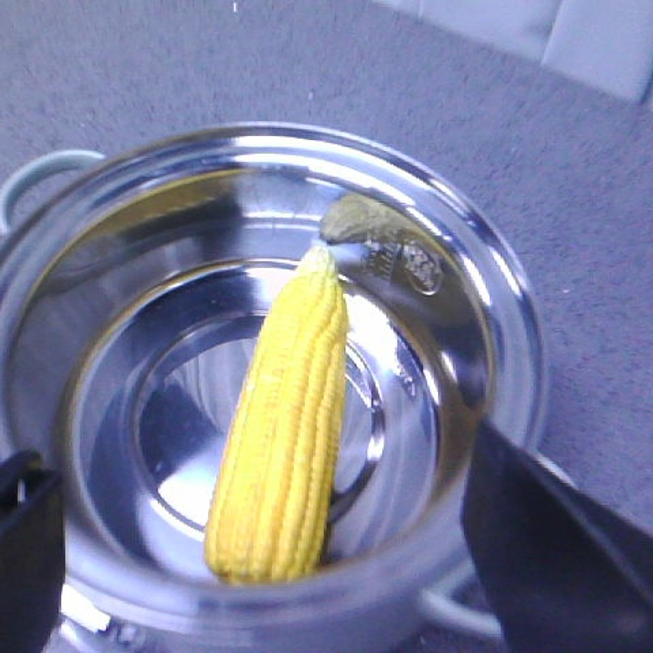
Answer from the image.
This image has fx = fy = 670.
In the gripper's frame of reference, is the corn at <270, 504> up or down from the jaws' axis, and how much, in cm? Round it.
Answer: Down by 8cm
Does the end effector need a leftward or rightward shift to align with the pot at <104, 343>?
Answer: Left
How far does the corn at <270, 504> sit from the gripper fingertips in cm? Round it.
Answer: About 13cm
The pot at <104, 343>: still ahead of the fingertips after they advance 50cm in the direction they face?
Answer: No
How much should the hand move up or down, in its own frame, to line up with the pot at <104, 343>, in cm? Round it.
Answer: Down by 7cm
